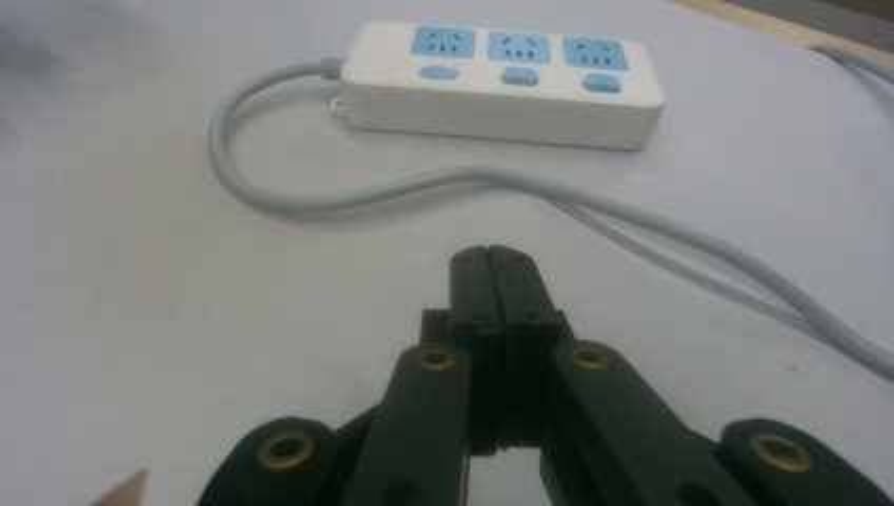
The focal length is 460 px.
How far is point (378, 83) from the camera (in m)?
0.228
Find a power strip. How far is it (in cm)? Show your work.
Location: (530, 87)
Edge pixels: (343, 71), (662, 98)
Span in the image = √((662 − 343)² + (98 − 71)²) = 320 px
Real span ≈ 16.2 cm
Depth = focal length × real span / span in the image = 460 × 16.2 / 320 = 23.3 cm
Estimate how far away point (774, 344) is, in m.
0.175
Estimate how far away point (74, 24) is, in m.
0.314
